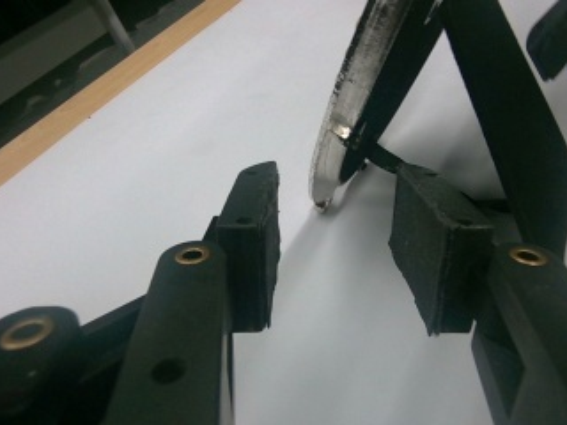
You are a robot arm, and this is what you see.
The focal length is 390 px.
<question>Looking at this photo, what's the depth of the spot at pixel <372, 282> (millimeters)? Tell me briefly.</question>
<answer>Maybe 183 mm.</answer>
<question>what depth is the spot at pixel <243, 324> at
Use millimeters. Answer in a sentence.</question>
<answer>Its depth is about 90 mm.</answer>
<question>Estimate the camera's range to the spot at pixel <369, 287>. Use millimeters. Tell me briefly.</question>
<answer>Somewhere near 182 mm.</answer>
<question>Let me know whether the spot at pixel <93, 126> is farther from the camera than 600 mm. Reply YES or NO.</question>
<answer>NO</answer>
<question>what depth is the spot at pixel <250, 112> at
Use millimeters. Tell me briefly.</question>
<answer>Approximately 299 mm.</answer>
